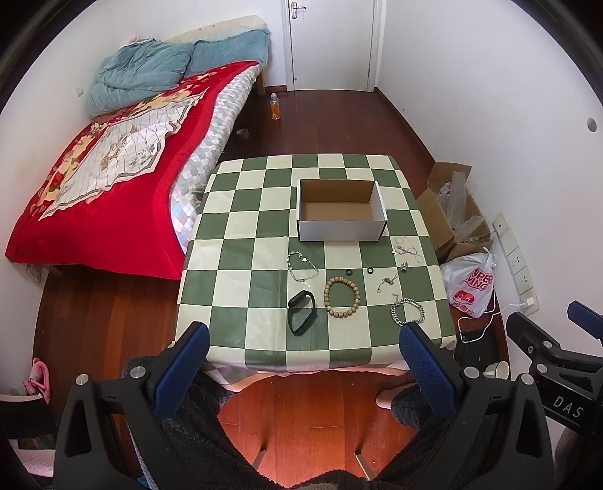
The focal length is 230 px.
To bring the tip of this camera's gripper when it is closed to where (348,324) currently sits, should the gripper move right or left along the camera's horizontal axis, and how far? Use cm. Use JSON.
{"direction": "right", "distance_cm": 8.4}

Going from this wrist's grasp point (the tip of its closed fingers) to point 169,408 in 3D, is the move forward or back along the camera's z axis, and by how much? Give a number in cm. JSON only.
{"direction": "back", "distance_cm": 7.0}

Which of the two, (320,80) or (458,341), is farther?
(320,80)

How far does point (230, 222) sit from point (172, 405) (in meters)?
0.509

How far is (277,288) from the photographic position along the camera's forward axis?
448 millimetres

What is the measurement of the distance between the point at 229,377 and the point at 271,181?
504mm

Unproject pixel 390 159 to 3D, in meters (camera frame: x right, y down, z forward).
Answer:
(0.277, -0.305, 0.652)

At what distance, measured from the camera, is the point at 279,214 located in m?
0.544

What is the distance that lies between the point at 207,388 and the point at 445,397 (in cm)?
50.1

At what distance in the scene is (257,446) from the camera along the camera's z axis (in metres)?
0.608

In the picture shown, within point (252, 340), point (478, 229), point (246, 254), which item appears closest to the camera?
point (252, 340)

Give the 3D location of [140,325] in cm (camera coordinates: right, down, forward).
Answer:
(-75.1, 32.3, 83.9)

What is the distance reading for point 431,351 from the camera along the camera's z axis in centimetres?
8.0

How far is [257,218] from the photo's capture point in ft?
1.764

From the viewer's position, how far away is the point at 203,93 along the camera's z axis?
934 mm

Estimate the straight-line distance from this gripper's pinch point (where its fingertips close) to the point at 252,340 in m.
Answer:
0.306

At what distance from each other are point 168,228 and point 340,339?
1.731 ft

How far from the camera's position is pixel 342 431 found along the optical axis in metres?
0.635

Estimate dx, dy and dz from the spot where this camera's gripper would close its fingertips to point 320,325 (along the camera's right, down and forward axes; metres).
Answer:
(0.033, 0.094, 0.278)

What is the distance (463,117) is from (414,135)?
2.022 feet

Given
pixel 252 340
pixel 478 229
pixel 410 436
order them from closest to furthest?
1. pixel 252 340
2. pixel 410 436
3. pixel 478 229

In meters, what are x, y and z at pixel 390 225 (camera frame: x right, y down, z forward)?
(0.208, -0.072, 0.519)

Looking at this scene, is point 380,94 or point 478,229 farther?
point 380,94

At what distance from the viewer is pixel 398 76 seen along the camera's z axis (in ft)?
4.642

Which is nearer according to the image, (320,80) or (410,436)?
(410,436)

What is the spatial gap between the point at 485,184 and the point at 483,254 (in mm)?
360

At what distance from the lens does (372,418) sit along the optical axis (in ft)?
2.139
